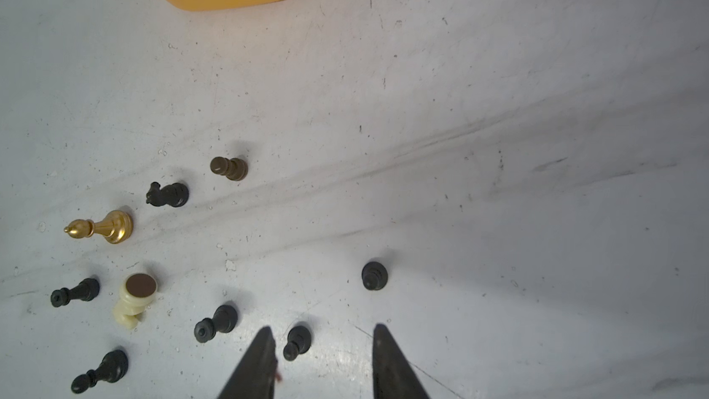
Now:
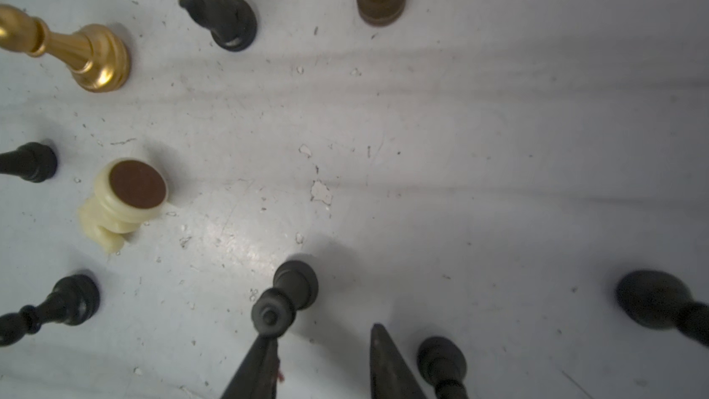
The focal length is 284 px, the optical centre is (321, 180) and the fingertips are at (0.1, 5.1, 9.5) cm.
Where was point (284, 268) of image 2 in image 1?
[217, 311]
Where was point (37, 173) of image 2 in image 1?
[89, 295]
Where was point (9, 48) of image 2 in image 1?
[77, 237]
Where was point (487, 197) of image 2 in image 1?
[301, 246]
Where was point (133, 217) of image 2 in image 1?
[140, 303]
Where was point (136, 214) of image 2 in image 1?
[142, 300]
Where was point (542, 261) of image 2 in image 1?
[331, 271]
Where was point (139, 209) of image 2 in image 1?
[143, 298]
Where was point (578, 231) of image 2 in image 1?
[341, 252]
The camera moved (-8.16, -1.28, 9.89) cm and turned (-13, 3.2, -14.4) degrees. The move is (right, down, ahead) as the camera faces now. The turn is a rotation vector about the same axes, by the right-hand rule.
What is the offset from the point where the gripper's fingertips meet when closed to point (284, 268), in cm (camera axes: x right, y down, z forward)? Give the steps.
Same point in image 1: (217, 311)
Lens distortion: small
Corrected for the turn = (217, 311) rotated by (13, -3.2, 14.4) degrees = (185, 212)
Shift in x = 185 − 284 = -99 px
Pixels from centre = 185 − 321 = -136 px
Depth = (focal length × move right − pixels from centre × move ahead) ÷ shift = (284 × (-8.16) − (-136) × 9.89) ÷ (-99) = (-2317.44 − (-1345.04)) ÷ (-99) = -972.4 ÷ (-99) = 9.8 cm
Right of the camera ≈ -1.3 cm
Down from the camera ≈ 2.8 cm
Offset = (right, down, depth) − fingertips = (-1.3, 2.8, 9.8) − (0.1, 5.1, 9.5) = (-1.4, -2.3, 0.3) cm
Between the fingers? no
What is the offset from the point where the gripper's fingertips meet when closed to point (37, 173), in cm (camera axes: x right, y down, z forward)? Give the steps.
Same point in image 1: (89, 295)
Lens distortion: small
Corrected for the turn = (89, 295) rotated by (13, -3.2, 14.4) degrees = (58, 168)
Shift in x = 58 − 37 = 21 px
Pixels from centre = 58 − 321 = -263 px
Depth = (focal length × move right − pixels from centre × move ahead) ÷ shift = (284 × (-8.16) − (-263) × 9.89) ÷ 21 = (-2317.44 − (-2601.07)) ÷ 21 = 283.63 ÷ 21 = 13.5 cm
Right of the camera = (x − centre x) × depth ÷ focal length = (37 − 321) × 13.5 ÷ 284 = -13.5 cm
Down from the camera = (y − centre y) × depth ÷ focal length = (173 − 180) × 13.5 ÷ 284 = -0.3 cm
Offset = (right, down, depth) − fingertips = (-13.5, -0.3, 13.5) − (0.1, 5.1, 9.5) = (-13.6, -5.4, 4.0) cm
Between the fingers? no
